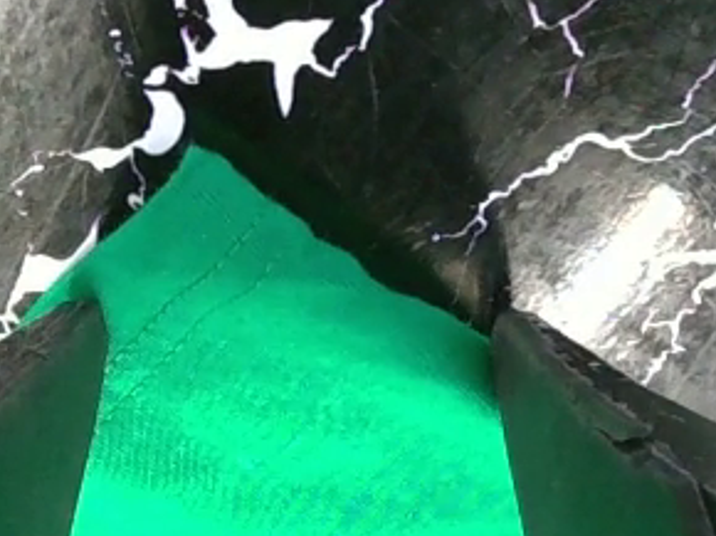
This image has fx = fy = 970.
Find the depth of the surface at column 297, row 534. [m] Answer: 0.176 metres
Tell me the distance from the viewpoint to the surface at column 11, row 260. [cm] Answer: 14.5 centimetres
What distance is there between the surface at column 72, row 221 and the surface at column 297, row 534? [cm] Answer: 7.2 centimetres
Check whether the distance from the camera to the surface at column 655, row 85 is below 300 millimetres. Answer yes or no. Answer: Yes
